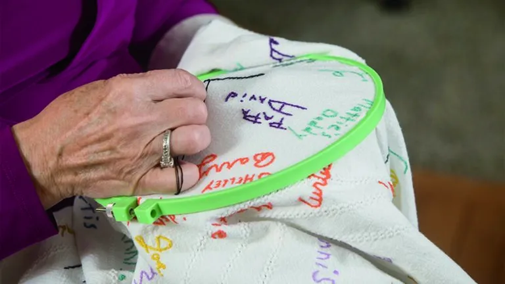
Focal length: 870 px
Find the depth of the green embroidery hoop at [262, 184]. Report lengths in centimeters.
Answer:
I'd estimate 51.3 centimeters.
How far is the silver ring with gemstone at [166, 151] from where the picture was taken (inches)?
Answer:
Roughly 21.6 inches from the viewpoint.
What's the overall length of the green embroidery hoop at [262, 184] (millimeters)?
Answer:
I make the green embroidery hoop at [262, 184] about 176 millimeters.
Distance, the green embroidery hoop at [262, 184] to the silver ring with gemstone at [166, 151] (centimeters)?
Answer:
My estimate is 7.2 centimeters.
